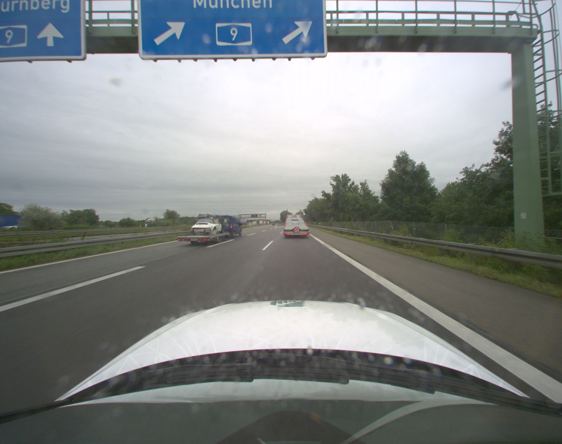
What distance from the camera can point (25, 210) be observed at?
923 inches

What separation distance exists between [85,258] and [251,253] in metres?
6.98

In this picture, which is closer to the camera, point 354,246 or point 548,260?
point 548,260

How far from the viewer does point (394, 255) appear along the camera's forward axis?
942 centimetres

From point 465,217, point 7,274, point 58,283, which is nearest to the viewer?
point 58,283

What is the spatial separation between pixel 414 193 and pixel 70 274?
111 ft

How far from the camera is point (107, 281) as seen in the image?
5.62 metres

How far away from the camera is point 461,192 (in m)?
17.9

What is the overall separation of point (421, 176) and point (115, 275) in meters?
33.9

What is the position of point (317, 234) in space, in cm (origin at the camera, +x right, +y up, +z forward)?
(382, -162, 2426)

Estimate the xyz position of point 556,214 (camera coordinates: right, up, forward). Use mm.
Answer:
(11371, 244, 8814)

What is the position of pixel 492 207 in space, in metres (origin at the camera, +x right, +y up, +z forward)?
(12.13, 0.77, 12.31)

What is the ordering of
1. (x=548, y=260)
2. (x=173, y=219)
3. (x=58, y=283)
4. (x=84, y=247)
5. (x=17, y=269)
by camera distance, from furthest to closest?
(x=173, y=219), (x=84, y=247), (x=17, y=269), (x=58, y=283), (x=548, y=260)

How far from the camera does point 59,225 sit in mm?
25388

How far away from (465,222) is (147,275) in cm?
1802

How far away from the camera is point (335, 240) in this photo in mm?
16753

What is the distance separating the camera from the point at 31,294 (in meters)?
4.50

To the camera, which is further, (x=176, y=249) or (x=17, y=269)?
(x=176, y=249)

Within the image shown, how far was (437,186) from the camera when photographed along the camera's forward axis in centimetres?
2944

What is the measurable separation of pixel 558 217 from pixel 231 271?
1353 cm

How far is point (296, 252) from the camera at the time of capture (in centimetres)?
1013

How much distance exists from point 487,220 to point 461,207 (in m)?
3.26
